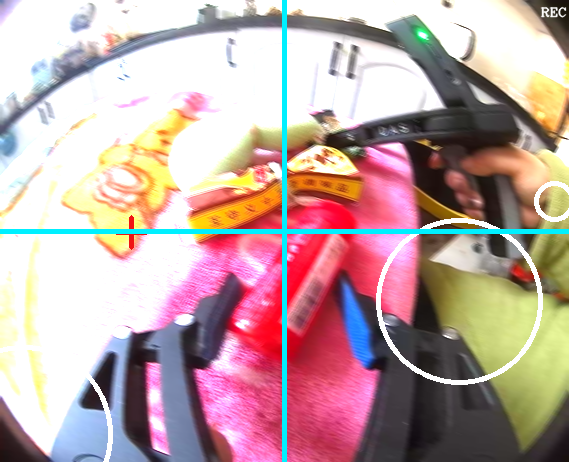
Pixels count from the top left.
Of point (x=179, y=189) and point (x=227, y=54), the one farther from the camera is point (x=227, y=54).
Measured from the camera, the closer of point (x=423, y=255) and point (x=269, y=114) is point (x=269, y=114).
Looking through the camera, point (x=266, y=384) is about 9 cm away.
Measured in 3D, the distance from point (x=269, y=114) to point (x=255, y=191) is 8 cm.
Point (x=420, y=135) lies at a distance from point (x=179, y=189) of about 19 cm.
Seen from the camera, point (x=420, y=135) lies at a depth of 11 cm.
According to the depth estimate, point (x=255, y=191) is 13 cm from the camera.
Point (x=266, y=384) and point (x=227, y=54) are 95 cm apart.
